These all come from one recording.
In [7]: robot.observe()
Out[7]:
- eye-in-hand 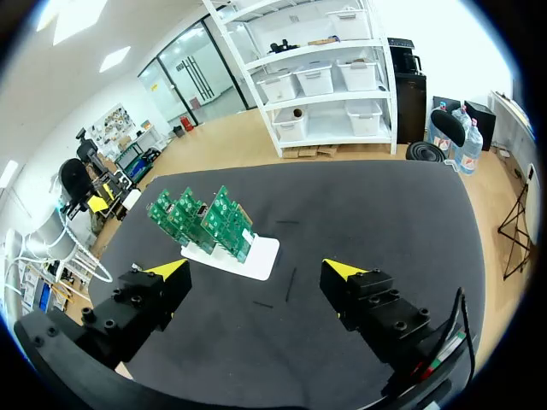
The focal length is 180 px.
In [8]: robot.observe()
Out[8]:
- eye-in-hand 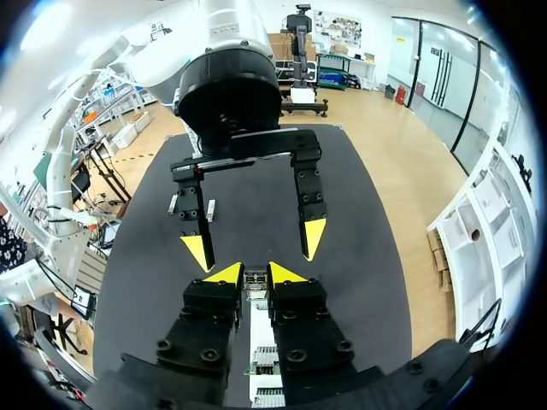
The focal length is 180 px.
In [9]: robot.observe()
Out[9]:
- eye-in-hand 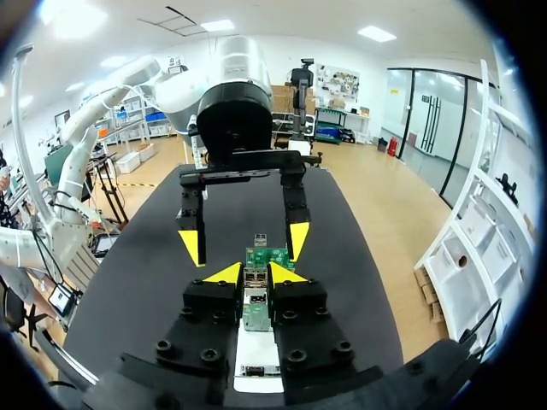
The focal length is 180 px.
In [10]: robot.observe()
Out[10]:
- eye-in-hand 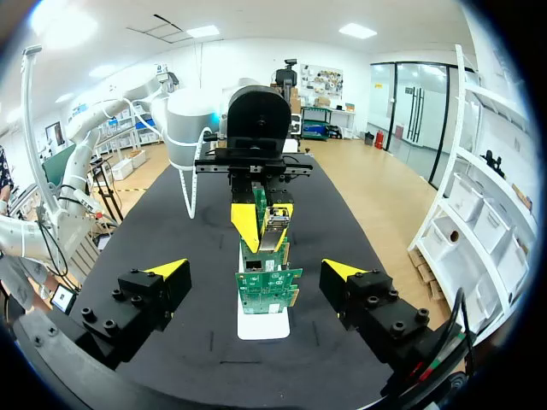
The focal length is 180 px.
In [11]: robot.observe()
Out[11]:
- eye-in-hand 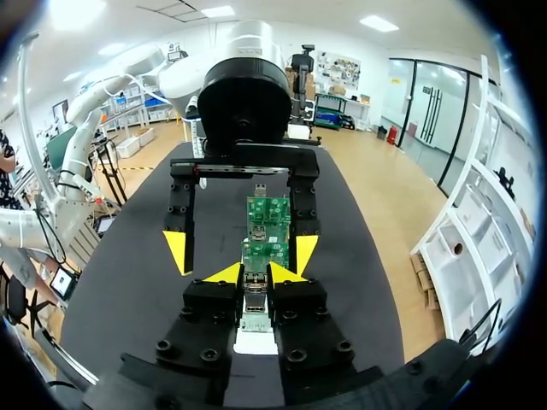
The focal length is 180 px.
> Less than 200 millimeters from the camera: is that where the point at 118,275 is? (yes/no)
No
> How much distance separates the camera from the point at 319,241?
Looks like 365 millimeters.
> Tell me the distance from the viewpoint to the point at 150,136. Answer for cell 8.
I'd say 2337 millimeters.
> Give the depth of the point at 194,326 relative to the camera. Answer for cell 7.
Depth: 253 millimeters.
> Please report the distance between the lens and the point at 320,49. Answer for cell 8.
That's 2650 millimeters.
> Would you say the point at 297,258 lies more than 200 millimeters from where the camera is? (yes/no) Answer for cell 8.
Yes
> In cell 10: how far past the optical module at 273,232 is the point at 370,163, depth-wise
Roughly 2586 millimeters farther from the camera.
